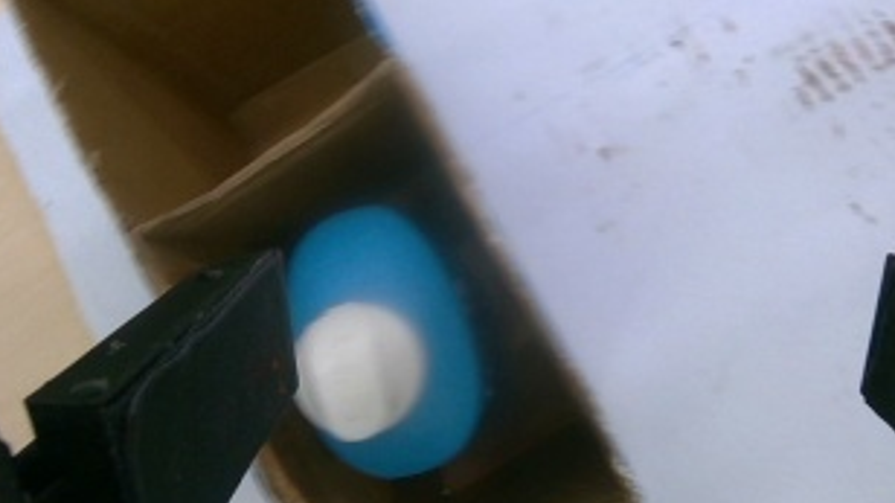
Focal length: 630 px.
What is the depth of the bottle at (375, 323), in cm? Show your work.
Real size ≈ 8.2 cm
Opposite edges: (347, 210), (412, 472)
Apparent size = √((412 − 347)² + (472 − 210)²) = 270 px
Depth = focal length × real size ÷ apparent size = 630 × 8.2 ÷ 270 = 19.1 cm
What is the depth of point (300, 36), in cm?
32.6
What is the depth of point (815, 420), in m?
0.339
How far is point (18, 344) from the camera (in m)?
0.367
